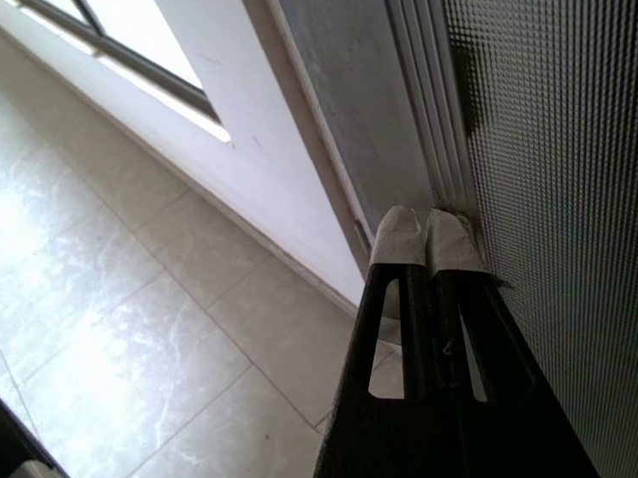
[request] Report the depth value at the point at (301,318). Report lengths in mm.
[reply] Roughly 1605 mm.
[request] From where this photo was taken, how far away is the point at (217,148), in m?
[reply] Approximately 1.508 m.
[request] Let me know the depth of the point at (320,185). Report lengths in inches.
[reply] Close to 42.1 in.
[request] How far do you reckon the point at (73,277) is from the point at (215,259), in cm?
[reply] The distance is about 57.0 cm.
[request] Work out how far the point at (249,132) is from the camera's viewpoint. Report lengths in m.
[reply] The camera is 1.198 m from the point at (249,132).
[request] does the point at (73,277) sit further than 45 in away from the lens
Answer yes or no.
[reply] Yes.
